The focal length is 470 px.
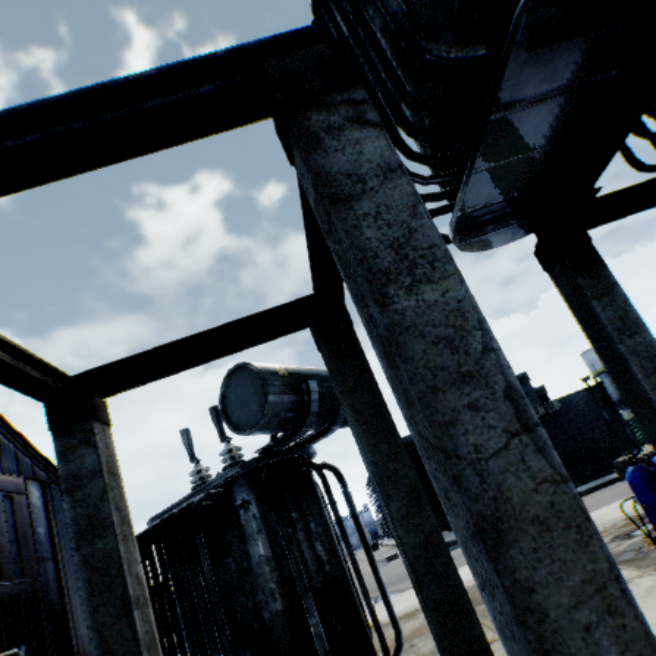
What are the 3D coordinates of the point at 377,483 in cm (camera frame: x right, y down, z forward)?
(37, 114, 330)

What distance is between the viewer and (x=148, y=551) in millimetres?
5521

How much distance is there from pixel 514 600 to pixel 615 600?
10.3 inches

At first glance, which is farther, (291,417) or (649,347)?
(291,417)

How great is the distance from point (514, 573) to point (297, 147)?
1.66 meters

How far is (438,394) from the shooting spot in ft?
4.51

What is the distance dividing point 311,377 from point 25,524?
2540 centimetres

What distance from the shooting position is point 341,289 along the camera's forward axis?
12.3 ft

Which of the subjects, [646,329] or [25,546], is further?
[25,546]

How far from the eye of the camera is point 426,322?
1.48 meters

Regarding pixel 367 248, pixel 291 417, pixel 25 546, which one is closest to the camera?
pixel 367 248

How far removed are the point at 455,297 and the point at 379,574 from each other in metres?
4.99

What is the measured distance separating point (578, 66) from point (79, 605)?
32.0 meters

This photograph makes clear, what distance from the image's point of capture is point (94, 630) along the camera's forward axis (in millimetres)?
2972

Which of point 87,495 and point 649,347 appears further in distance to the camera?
point 649,347

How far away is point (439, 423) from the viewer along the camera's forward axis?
1.34m

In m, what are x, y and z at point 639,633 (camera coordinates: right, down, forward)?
(0.79, 0.77, 1.08)

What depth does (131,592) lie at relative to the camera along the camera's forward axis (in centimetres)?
309

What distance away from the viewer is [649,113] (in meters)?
4.33

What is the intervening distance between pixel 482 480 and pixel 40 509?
101 feet

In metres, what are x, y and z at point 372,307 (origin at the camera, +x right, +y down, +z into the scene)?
(0.15, -0.06, 1.57)

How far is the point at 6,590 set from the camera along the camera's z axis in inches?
804

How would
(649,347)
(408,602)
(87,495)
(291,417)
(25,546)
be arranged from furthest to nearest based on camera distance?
(25,546) > (408,602) > (291,417) > (649,347) > (87,495)
